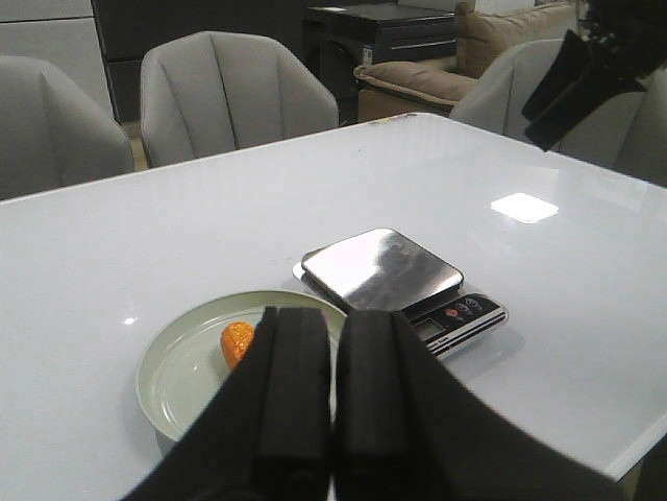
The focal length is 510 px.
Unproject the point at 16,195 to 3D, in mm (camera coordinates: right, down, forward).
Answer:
(-637, -63, 1033)

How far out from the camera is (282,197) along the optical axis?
0.800m

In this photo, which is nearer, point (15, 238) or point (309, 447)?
point (309, 447)

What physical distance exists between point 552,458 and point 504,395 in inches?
16.50

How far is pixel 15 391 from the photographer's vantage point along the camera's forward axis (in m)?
0.450

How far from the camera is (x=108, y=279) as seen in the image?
1.982 feet

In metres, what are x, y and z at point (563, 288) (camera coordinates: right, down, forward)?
(0.261, 0.070, 0.587)

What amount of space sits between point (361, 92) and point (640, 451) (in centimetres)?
178.8

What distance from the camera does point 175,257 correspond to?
64.5 centimetres

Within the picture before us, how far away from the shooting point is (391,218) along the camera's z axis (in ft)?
2.421

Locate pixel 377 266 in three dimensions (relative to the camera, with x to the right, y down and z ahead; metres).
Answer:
(0.047, 0.043, 0.557)

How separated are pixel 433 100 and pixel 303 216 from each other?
1.259 meters

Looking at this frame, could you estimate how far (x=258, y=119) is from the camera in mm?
1284

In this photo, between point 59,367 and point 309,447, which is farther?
point 59,367

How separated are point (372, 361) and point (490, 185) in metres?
0.790

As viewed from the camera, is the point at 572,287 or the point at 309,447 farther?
the point at 572,287

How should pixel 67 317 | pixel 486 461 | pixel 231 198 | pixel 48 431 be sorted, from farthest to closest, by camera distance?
pixel 231 198 → pixel 67 317 → pixel 48 431 → pixel 486 461

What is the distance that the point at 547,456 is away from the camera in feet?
0.216

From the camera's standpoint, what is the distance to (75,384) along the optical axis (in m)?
0.457

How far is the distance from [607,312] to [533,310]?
7.7 centimetres

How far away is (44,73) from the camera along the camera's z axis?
40.25 inches

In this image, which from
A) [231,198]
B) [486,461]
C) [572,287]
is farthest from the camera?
[231,198]

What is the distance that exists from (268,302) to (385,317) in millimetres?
430
